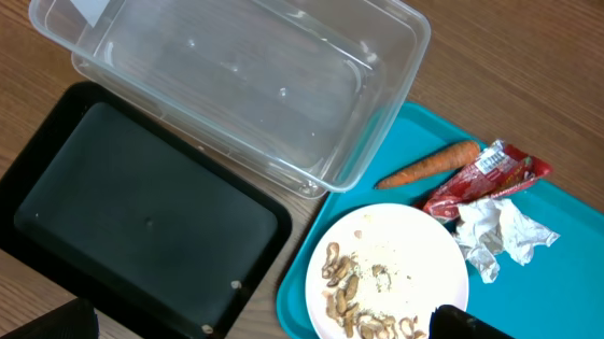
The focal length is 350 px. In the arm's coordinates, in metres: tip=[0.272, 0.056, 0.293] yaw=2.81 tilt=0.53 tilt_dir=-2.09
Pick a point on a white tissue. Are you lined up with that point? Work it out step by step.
White tissue: at (496, 230)
Spot straight below the gripper: (234, 241)
Error right in the picture ≈ 0.284 m
Error up in the picture ≈ 0.015 m
Picture right, in the arm's axes = (cos(yaw), sin(yaw)) = (cos(2.81), sin(2.81)) = (-0.946, 0.326)
Picture up, in the arm's axes = (-sin(yaw), cos(yaw)) = (-0.326, -0.946)
Move = error right × picture right + error up × picture up = 0.284 × (-0.946, 0.326) + 0.015 × (-0.326, -0.946) = (-0.274, 0.078) m
Goal = tip + move = (0.272, 0.056) + (-0.274, 0.078) = (-0.002, 0.134) m
Length of the move = √((-0.274)² + 0.078²) = 0.285 m
Lined up (within 0.02 m)? 0.285 ≥ 0.02, so no
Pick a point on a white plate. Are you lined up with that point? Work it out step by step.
White plate: at (408, 236)
Spot straight below the gripper: (234, 241)
Error right in the picture ≈ 0.198 m
Error up in the picture ≈ 0.008 m
Picture right, in the arm's axes = (cos(yaw), sin(yaw)) = (cos(2.81), sin(2.81)) = (-0.946, 0.326)
Picture up, in the arm's axes = (-sin(yaw), cos(yaw)) = (-0.326, -0.946)
Move = error right × picture right + error up × picture up = 0.198 × (-0.946, 0.326) + 0.008 × (-0.326, -0.946) = (-0.190, 0.057) m
Goal = tip + move = (0.272, 0.056) + (-0.190, 0.057) = (0.082, 0.113) m
Length of the move = √((-0.190)² + 0.057²) = 0.198 m
Lined up (within 0.02 m)? 0.198 ≥ 0.02, so no
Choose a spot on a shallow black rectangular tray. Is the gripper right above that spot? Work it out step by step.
Shallow black rectangular tray: at (114, 209)
Spot straight below the gripper: (234, 241)
Error right in the picture ≈ -0.131 m
Error up in the picture ≈ 0.034 m
Picture right, in the arm's axes = (cos(yaw), sin(yaw)) = (cos(2.81), sin(2.81)) = (-0.946, 0.326)
Picture up, in the arm's axes = (-sin(yaw), cos(yaw)) = (-0.326, -0.946)
Move = error right × picture right + error up × picture up = -0.131 × (-0.946, 0.326) + 0.034 × (-0.326, -0.946) = (0.113, -0.075) m
Goal = tip + move = (0.272, 0.056) + (0.113, -0.075) = (0.385, -0.019) m
Length of the move = √(0.113² + (-0.075)²) = 0.136 m
Lined up (within 0.02 m)? 0.136 ≥ 0.02, so no
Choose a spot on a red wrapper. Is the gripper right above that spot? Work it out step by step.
Red wrapper: at (504, 171)
Spot straight below the gripper: (234, 241)
Error right in the picture ≈ 0.307 m
Error up in the picture ≈ 0.082 m
Picture right, in the arm's axes = (cos(yaw), sin(yaw)) = (cos(2.81), sin(2.81)) = (-0.946, 0.326)
Picture up, in the arm's axes = (-sin(yaw), cos(yaw)) = (-0.326, -0.946)
Move = error right × picture right + error up × picture up = 0.307 × (-0.946, 0.326) + 0.082 × (-0.326, -0.946) = (-0.317, 0.023) m
Goal = tip + move = (0.272, 0.056) + (-0.317, 0.023) = (-0.045, 0.079) m
Length of the move = √((-0.317)² + 0.023²) = 0.318 m
Lined up (within 0.02 m)? 0.318 ≥ 0.02, so no
